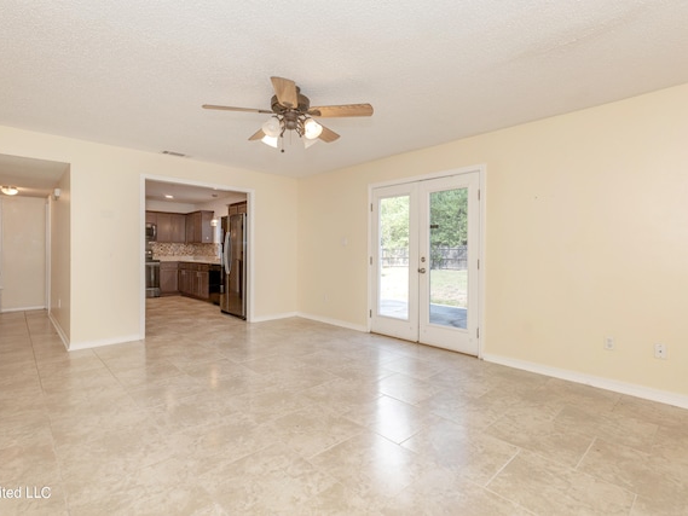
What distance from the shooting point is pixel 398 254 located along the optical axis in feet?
16.5

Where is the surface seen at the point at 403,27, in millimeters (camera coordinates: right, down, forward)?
(358, -1410, 2154)

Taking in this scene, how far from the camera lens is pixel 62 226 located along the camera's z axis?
4.98 metres

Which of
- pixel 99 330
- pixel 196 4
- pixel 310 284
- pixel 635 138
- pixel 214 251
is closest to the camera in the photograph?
pixel 196 4

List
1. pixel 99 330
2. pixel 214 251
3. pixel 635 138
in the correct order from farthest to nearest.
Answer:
pixel 214 251
pixel 99 330
pixel 635 138

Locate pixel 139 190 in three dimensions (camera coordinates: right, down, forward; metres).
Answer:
(-2.82, -0.93, 4.74)

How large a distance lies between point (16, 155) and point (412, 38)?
175 inches

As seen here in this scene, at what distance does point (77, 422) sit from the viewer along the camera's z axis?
2.46m

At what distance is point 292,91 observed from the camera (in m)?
2.40

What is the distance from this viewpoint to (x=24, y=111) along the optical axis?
10.9 feet

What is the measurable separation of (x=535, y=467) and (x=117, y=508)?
2.23 m

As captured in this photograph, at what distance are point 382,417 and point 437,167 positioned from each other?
315 centimetres

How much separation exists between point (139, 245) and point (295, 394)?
3262 millimetres

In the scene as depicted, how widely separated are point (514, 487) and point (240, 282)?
17.4 ft

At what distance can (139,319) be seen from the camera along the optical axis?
4.78 m

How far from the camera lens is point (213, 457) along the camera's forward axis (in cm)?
208

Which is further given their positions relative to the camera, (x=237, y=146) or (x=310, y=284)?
(x=310, y=284)

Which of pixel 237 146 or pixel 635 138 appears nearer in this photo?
pixel 635 138

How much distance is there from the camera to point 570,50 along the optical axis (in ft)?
7.93

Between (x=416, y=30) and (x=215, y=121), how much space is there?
2.31 metres

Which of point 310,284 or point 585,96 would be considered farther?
point 310,284

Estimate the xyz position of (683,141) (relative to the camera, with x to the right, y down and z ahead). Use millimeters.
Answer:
(2757, -944, 2948)

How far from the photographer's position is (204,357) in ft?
13.3
